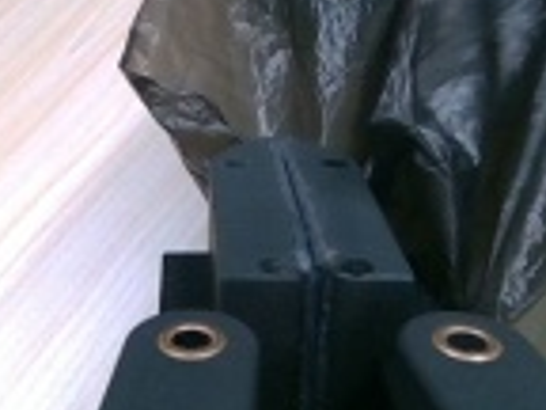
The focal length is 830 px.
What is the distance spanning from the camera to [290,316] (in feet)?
0.264

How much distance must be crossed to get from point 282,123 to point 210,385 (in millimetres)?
80

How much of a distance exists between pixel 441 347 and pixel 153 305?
28.7cm

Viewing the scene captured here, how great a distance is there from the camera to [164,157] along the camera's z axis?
41.2 centimetres

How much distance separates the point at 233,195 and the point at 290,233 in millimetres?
11

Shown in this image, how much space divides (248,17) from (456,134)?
5.8cm

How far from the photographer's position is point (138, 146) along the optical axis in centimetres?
41.8

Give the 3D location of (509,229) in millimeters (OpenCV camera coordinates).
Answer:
(29, 3, 103)

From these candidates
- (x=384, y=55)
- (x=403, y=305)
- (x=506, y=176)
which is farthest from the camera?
(x=384, y=55)

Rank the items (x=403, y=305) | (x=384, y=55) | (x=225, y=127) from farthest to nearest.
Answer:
(x=225, y=127), (x=384, y=55), (x=403, y=305)

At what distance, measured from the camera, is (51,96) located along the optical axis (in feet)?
1.455

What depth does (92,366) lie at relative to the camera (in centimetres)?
33.0

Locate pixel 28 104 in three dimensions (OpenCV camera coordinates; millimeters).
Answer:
(-134, -55, 438)

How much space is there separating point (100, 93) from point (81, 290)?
0.134 m

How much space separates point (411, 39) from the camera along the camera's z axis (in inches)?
4.81

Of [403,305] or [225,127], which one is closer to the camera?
[403,305]

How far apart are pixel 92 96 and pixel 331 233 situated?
37.6cm

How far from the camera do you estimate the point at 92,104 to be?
0.439m

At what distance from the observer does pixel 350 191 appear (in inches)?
3.85

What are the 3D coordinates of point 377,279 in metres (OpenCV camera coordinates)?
(0.010, 0.007, 0.080)

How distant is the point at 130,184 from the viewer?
400 millimetres

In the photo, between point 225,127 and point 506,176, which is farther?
point 225,127

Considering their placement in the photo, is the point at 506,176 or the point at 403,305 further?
the point at 506,176
